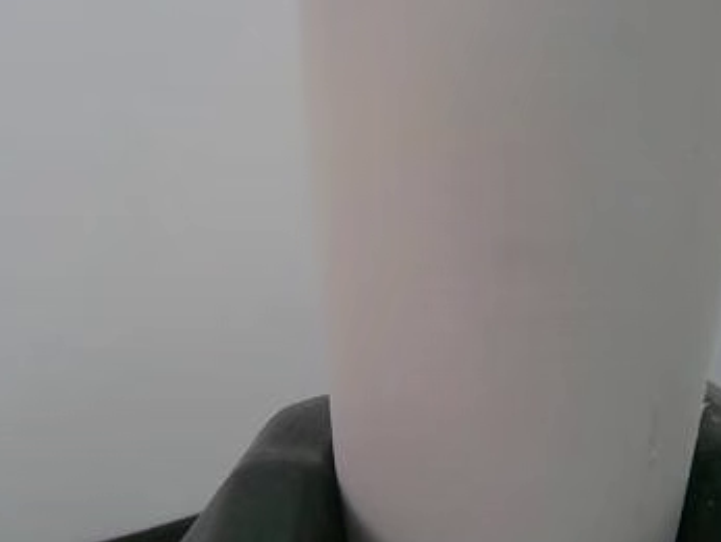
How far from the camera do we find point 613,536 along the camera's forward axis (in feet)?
0.207

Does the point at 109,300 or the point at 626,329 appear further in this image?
the point at 109,300

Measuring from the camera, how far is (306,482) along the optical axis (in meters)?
0.070

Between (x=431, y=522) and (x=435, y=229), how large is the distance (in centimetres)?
2.3

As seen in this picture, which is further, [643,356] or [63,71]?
[63,71]

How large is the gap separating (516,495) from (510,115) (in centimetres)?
2.7

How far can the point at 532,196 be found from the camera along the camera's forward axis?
0.186 feet

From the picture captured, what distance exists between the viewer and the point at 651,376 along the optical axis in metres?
0.060

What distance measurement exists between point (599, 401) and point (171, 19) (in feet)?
1.689

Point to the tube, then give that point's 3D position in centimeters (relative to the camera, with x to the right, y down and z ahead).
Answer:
(518, 339), at (1.1, 0.5, 5.8)

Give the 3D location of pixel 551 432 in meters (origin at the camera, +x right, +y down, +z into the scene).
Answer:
(0.014, 0.012, 0.060)

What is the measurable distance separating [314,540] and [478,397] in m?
0.018

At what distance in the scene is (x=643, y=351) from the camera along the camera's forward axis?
60 millimetres

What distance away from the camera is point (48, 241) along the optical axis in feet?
1.642

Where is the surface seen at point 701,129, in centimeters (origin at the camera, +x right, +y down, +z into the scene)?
(2.3, -1.0, 5.8)

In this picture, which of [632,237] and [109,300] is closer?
[632,237]

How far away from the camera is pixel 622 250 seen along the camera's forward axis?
0.189 ft

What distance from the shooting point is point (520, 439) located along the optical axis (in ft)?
0.197
